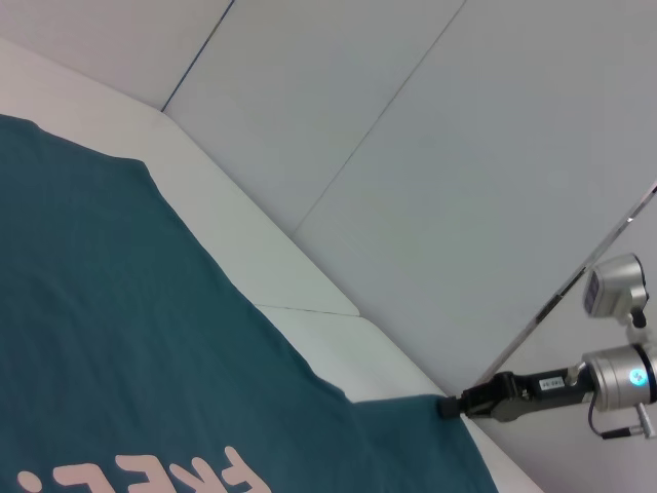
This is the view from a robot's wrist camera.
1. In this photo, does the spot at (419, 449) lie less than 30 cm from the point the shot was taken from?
no
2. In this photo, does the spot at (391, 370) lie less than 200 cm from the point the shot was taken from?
yes
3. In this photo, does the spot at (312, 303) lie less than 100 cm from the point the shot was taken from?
yes
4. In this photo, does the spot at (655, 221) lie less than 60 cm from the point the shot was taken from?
no
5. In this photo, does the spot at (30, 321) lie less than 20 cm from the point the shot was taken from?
no
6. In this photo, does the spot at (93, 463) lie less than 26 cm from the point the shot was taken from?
no
